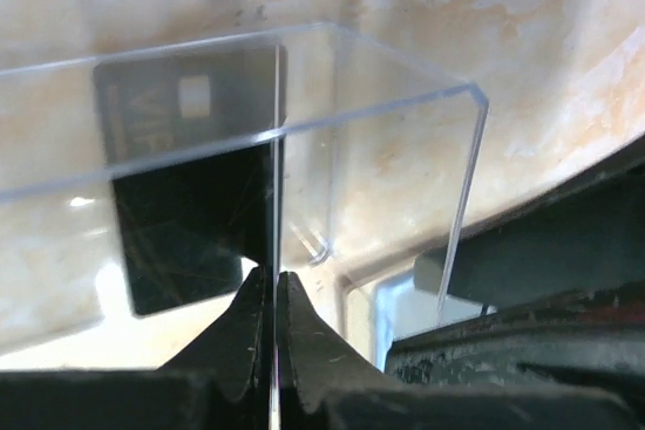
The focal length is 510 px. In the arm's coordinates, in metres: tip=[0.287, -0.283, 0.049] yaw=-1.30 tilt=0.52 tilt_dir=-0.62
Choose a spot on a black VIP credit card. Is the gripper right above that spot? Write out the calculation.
Black VIP credit card: at (183, 101)
Spot straight below the gripper: (238, 235)
Error right in the picture ≈ -0.014 m
Error up in the picture ≈ 0.048 m
Picture right, in the arm's axes = (cos(yaw), sin(yaw)) = (cos(-1.30), sin(-1.30)) = (0.267, -0.964)
Picture up, in the arm's axes = (-sin(yaw), cos(yaw)) = (0.964, 0.267)
Move = error right × picture right + error up × picture up = -0.014 × (0.267, -0.964) + 0.048 × (0.964, 0.267) = (0.043, 0.026) m
Target = tip + move = (0.287, -0.283) + (0.043, 0.026) = (0.330, -0.257) m
Length of the move = √(0.043² + 0.026²) = 0.050 m
Lined up (within 0.02 m)? 0.050 ≥ 0.02, so no
